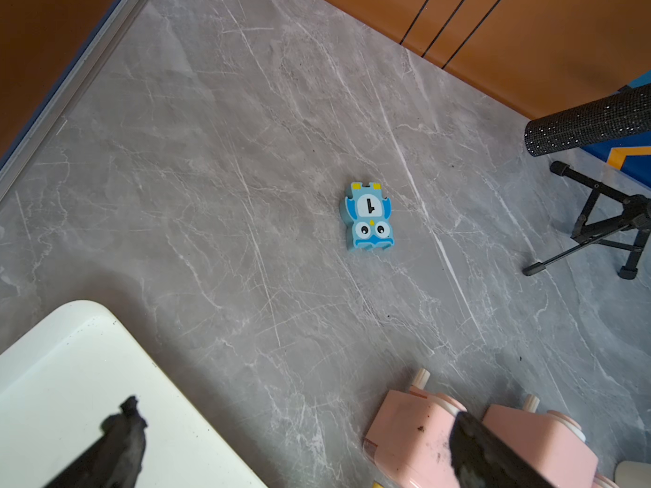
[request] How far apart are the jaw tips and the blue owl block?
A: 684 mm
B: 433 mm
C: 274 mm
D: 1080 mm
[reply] C
